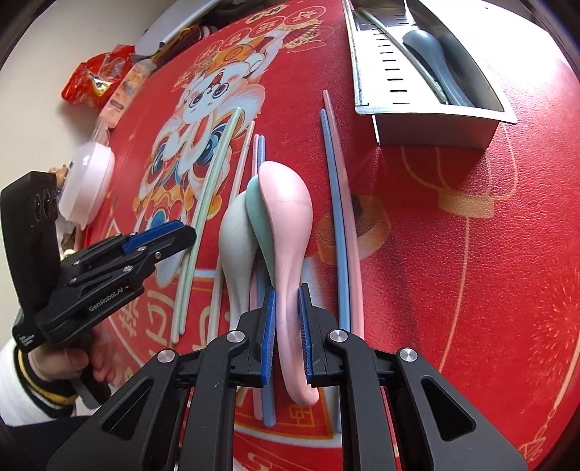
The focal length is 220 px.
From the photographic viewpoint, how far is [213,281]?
169 mm

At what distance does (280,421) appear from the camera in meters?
0.119

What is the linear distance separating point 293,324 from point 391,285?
57 millimetres

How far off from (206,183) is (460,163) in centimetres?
20.2

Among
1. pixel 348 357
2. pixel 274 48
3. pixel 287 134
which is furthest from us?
pixel 274 48

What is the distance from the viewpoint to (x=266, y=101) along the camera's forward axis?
19.0cm

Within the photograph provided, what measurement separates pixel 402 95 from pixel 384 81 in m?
0.022

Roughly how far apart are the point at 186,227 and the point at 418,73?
0.775 ft

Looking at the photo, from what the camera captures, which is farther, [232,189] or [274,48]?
[274,48]

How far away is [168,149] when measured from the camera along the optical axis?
259mm

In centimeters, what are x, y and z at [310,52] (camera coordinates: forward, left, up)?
(18.3, -2.7, 21.0)

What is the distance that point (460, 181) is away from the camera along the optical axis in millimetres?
102

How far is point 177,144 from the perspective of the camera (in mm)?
248

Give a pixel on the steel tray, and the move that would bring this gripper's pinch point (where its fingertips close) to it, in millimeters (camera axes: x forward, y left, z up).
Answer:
[435,120], offset (-41, -80, 102)

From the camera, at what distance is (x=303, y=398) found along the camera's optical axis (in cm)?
10.0

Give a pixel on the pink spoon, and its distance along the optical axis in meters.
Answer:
[288, 225], 0.115 meters

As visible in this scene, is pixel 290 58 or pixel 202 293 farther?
pixel 290 58

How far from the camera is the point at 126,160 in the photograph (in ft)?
1.142

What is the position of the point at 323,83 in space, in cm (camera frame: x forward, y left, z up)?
(16.4, -3.3, 14.3)
